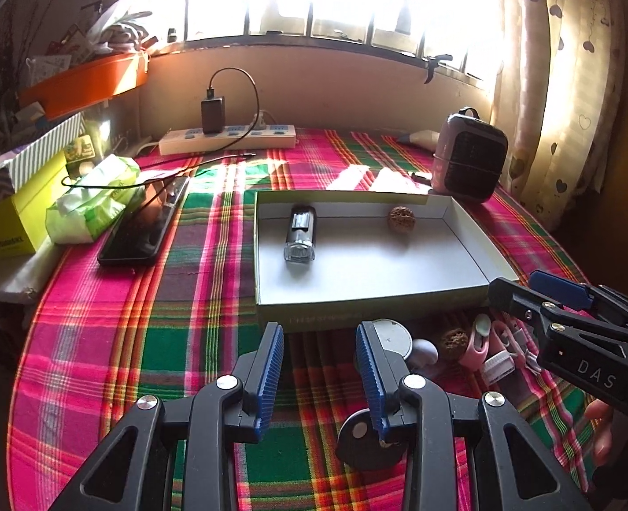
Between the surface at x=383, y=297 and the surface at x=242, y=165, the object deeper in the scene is the surface at x=242, y=165.
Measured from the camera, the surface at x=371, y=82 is 21.1 inches away.
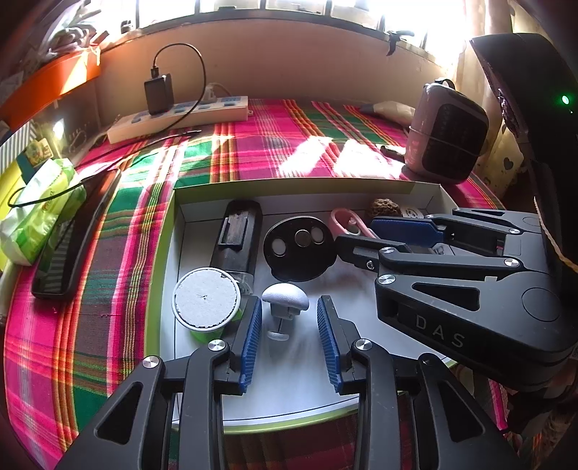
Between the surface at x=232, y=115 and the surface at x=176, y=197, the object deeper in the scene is the surface at x=232, y=115.
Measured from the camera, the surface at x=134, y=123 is 10.2 inches away.
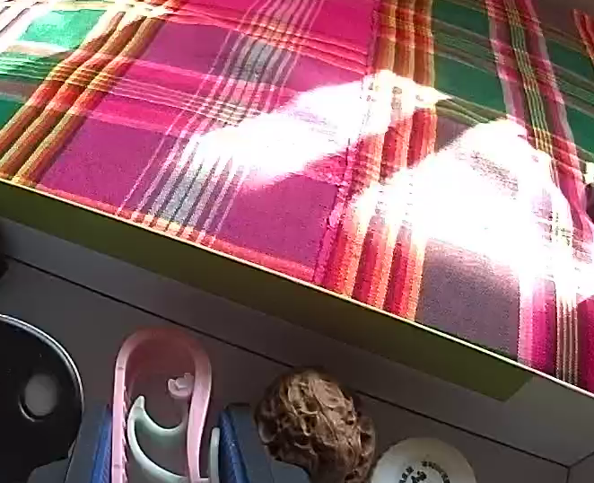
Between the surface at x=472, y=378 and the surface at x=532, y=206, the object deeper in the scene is the surface at x=532, y=206.
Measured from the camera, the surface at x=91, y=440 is 3.7 inches away.
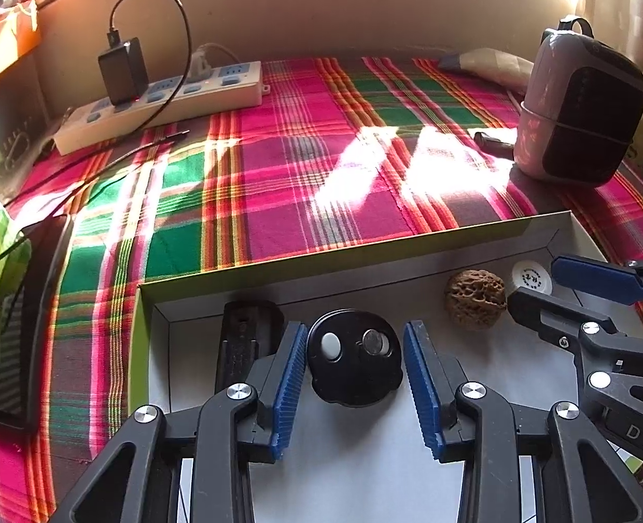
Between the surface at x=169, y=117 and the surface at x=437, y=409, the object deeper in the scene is the surface at x=169, y=117.
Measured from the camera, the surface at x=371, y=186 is 8.3 inches away.
